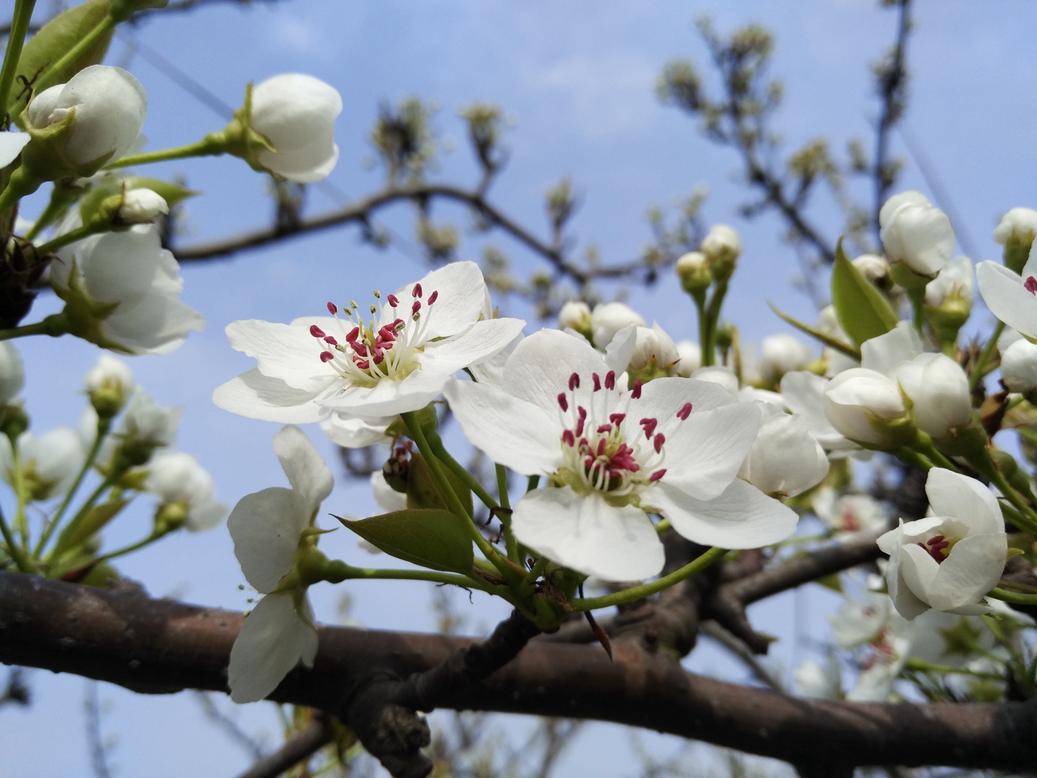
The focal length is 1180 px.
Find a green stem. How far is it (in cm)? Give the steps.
Position in the image: (652, 585)
Endpoints: (578, 610), (725, 552)
Apparent span = sqrt((725 - 578)^2 + (610 - 552)^2) = 158 px
Real span: about 1.6 cm
Distance = focal length * real span / apparent span = 1180 * 1.6 / 158 = 11.9 cm
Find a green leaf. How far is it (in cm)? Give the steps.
Position in the image: (420, 537)
Endpoints: (335, 517), (471, 549)
Apparent span = sqrt((471 - 335)^2 + (549 - 517)^2) = 140 px
Real span: about 1.4 cm
Distance = focal length * real span / apparent span = 1180 * 1.4 / 140 = 11.8 cm
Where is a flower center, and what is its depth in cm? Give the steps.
Position in the image: (611, 439)
Endpoints: (570, 376), (643, 487)
Apparent span = sqrt((643 - 570)^2 + (487 - 376)^2) = 133 px
Real span: about 1.4 cm
Distance = focal length * real span / apparent span = 1180 * 1.4 / 133 = 12.4 cm
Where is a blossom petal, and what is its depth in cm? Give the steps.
Position in the image: (588, 534)
Endpoints: (516, 509), (665, 559)
Apparent span = sqrt((665 - 516)^2 + (559 - 509)^2) = 157 px
Real span: about 1.5 cm
Distance = focal length * real span / apparent span = 1180 * 1.5 / 157 = 11.3 cm
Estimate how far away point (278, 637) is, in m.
0.14
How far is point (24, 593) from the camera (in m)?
0.15
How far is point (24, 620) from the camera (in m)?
0.15
